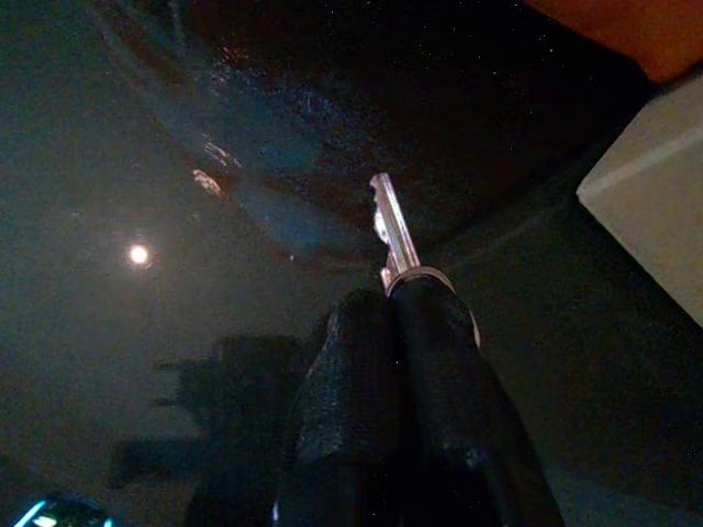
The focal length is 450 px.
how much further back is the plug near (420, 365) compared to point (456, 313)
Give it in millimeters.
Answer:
No plug in view, so I can't say.
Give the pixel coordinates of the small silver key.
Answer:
(393, 228)
